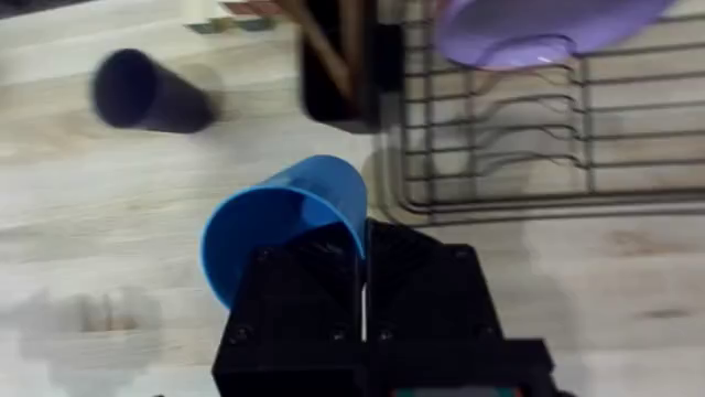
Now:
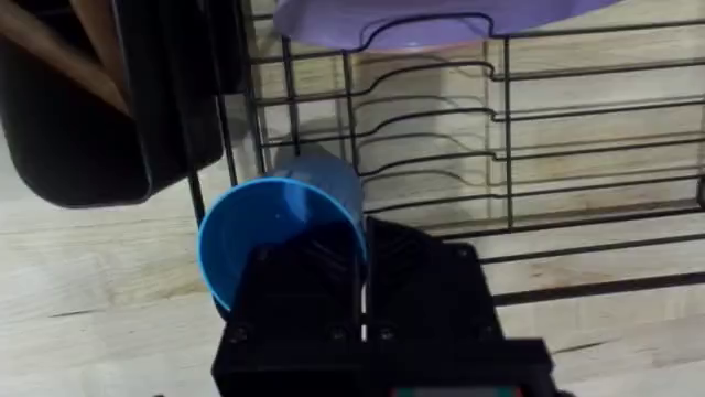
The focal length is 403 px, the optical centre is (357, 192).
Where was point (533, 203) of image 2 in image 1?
[614, 180]
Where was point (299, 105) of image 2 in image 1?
[434, 104]
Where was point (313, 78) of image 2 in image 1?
[444, 86]
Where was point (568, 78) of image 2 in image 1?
[638, 85]
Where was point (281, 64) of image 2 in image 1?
[423, 79]
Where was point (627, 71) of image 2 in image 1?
[690, 79]
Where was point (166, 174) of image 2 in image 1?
[371, 113]
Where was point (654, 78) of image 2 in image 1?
out of view
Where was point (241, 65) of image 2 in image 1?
[401, 75]
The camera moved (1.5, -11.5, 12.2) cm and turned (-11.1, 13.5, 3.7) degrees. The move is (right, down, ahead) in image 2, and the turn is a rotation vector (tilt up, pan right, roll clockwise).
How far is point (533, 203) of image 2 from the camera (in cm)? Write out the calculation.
Match in image 1: (614, 180)
Lens distortion: small
Without the rotation = (614, 180) rotated by (11.1, -13.5, -3.7) degrees = (497, 93)
Parallax in y = 93 - 203 = -110 px
Pixels from centre = 93 - 192 = -99 px
Depth = (focal length * move down - pixels from centre * move ahead) / parallax = (403 * (-11.5) - (-99) * 12.2) / (-110) = (-4634.5 - (-1207.8)) / (-110) = -3426.7 / (-110) = 31.2 cm
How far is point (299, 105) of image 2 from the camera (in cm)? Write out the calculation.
Match in image 1: (434, 104)
Lens distortion: small
Without the rotation = (434, 104) rotated by (11.1, -13.5, -3.7) degrees = (331, 17)
Parallax in y = 17 - 105 = -88 px
Pixels from centre = 17 - 192 = -175 px
Depth = (focal length * move down - pixels from centre * move ahead) / parallax = (403 * (-11.5) - (-175) * 12.2) / (-88) = (-4634.5 - (-2135)) / (-88) = -2499.5 / (-88) = 28.4 cm
